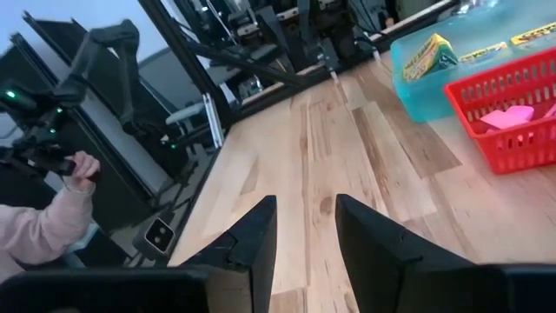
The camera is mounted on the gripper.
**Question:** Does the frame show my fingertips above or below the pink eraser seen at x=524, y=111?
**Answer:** below

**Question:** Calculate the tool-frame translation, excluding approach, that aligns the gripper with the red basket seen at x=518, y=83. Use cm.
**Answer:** right: 24.1 cm; up: 2.5 cm

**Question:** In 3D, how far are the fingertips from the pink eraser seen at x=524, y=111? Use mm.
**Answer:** 309 mm

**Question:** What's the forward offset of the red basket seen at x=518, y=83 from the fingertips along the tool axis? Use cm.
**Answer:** 21.2 cm

